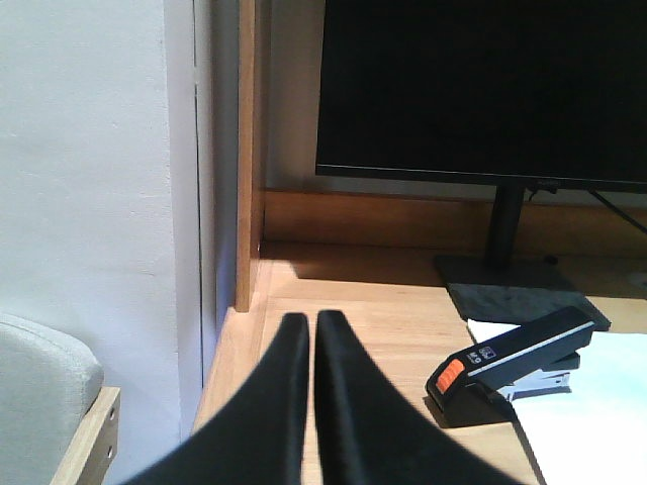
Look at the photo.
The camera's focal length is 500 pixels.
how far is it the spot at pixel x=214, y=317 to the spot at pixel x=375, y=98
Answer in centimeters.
41.2cm
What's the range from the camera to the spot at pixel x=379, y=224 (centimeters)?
77.1cm
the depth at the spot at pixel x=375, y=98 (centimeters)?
54.7cm
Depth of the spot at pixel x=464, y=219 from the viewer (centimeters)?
76.6cm
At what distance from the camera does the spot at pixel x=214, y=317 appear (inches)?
29.8in
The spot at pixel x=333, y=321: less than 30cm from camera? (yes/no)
Yes
